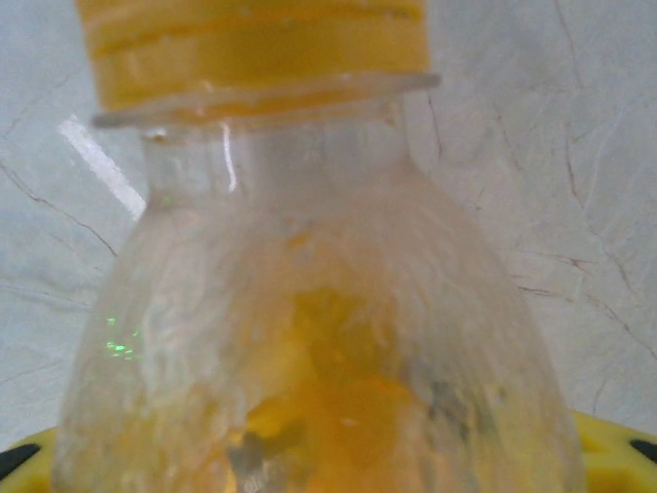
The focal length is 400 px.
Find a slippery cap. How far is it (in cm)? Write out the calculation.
Pixel: (154, 50)
Endpoints: (89, 55), (427, 55)
Size in pixels = 427 − 89 = 338 px
Physical size ≈ 5.7 cm
Depth = focal length × physical size / size in pixels = 400 × 5.7 / 338 = 6.7 cm
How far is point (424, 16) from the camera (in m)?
0.066
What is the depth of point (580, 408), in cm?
9.9
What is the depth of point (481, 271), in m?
0.084
